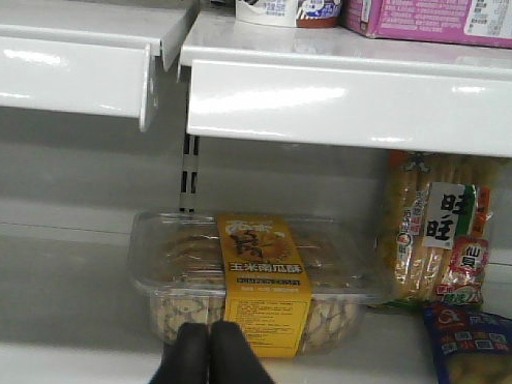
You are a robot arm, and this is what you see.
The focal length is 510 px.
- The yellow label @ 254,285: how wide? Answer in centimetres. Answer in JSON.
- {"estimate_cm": 7.4}
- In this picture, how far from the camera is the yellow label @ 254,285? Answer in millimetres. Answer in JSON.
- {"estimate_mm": 438}
